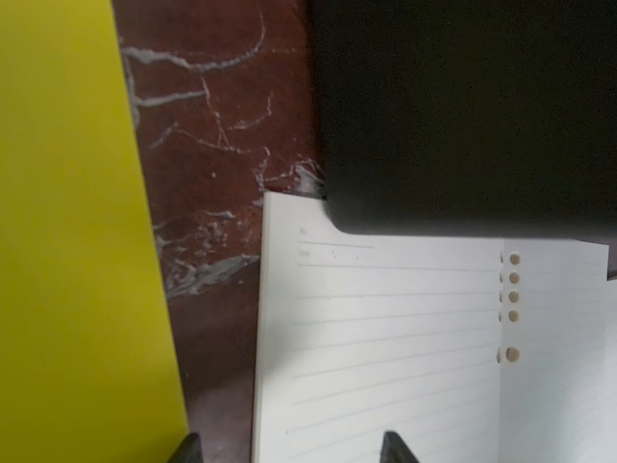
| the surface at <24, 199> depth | 0.076 metres |
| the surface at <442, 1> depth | 0.081 metres |
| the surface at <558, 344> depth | 0.238 metres |
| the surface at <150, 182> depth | 0.094 metres |
